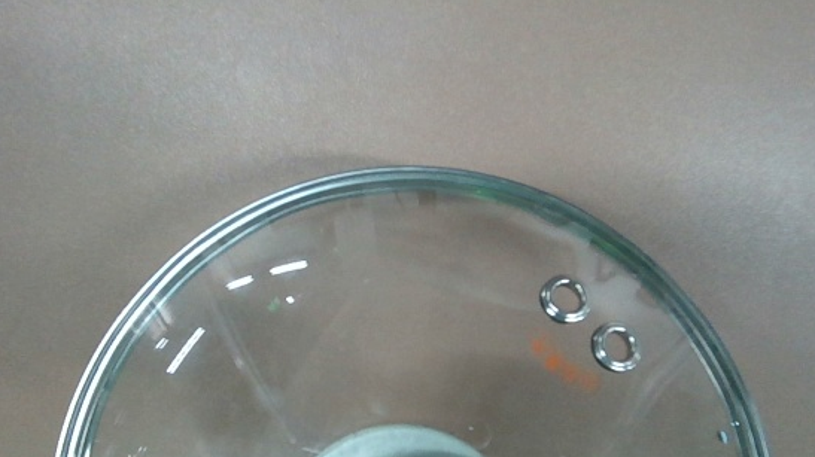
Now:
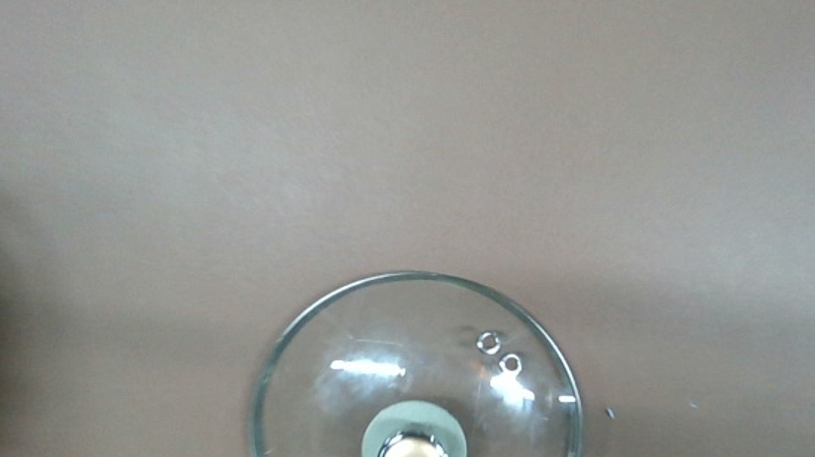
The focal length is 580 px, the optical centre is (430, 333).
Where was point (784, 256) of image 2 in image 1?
out of view
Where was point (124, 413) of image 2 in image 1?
[8, 415]
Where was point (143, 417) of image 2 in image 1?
[37, 422]
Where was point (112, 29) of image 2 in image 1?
out of view
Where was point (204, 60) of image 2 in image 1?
out of view
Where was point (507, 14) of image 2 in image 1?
out of view
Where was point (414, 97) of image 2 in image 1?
out of view
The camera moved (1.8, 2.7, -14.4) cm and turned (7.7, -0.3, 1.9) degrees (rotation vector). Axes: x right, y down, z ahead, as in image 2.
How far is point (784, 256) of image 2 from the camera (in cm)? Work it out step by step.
Match in image 1: out of view, so can't triangulate
Estimated depth: about 40.1 cm
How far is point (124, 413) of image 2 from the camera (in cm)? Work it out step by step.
Match in image 1: (8, 415)
Lens distortion: small
With the camera's turn undone = (8, 415) rotated by (-7.7, 0.3, -1.9) degrees = (4, 511)
Disparity in x = 4 - 124 = -120 px
Pixels from centre = 4 - 430 = -426 px
Depth = (focal length * move right - pixels from centre * move ahead) / disparity = (580 * 1.8 - (-426) * (-14.4)) / (-120) = (1044 - 6134.4) / (-120) = -5090.4 / (-120) = 42.4 cm
